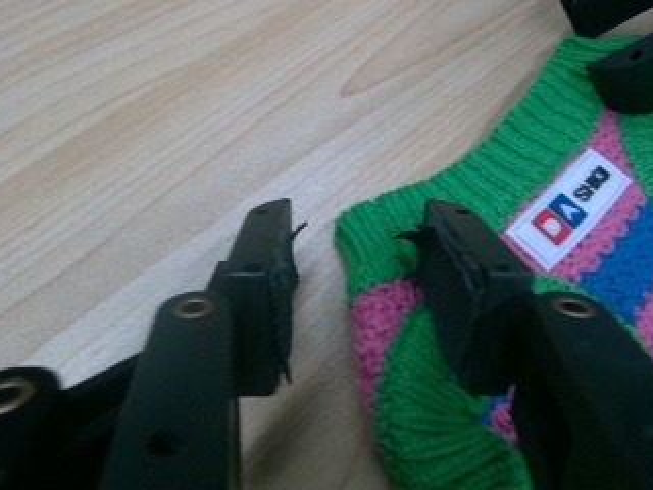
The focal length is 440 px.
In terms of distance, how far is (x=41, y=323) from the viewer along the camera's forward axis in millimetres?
101

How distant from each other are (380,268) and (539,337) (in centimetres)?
4.0

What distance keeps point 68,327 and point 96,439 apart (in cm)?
5.0

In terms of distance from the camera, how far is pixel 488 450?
80 mm

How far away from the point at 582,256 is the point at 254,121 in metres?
0.093

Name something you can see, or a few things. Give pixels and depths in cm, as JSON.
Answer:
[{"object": "white label", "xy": [572, 207], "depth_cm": 11.0}, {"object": "sweater", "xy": [609, 254], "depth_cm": 10.0}]

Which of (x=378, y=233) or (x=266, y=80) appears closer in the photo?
(x=378, y=233)

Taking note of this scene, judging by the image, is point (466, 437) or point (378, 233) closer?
point (466, 437)

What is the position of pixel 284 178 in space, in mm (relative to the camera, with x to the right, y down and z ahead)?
(-11, -18, 122)

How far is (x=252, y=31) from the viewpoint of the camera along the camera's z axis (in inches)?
5.70

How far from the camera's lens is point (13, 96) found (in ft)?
0.420

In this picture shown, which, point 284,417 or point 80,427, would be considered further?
point 284,417

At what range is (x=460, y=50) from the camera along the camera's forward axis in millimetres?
147

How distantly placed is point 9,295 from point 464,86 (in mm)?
139

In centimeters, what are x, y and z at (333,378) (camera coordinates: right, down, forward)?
(0.2, 3.0, 10.0)

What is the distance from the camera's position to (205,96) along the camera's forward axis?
132mm

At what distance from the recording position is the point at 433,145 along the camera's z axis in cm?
13.0

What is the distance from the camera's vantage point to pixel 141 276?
10.8 centimetres
